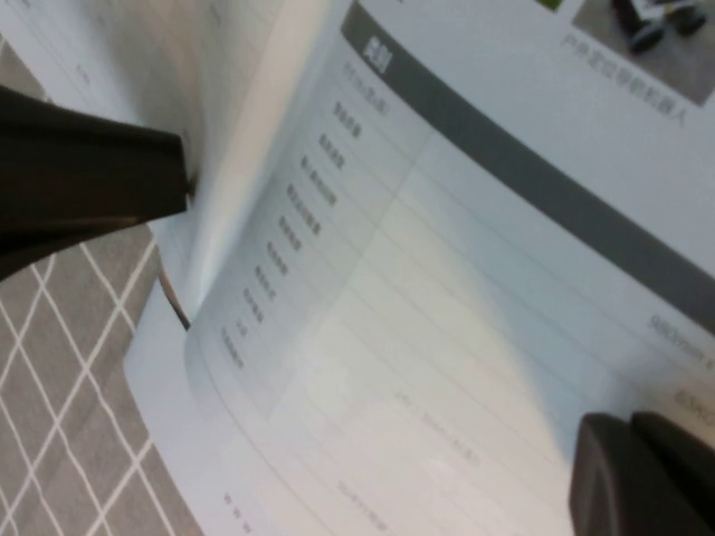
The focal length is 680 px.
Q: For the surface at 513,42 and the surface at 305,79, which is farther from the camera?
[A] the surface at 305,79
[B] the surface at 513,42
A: A
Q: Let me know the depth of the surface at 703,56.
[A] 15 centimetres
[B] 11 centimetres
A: B
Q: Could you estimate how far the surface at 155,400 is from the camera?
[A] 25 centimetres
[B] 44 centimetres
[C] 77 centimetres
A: A
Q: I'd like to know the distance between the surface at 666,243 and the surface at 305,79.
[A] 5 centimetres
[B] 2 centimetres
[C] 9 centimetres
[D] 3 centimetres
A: C
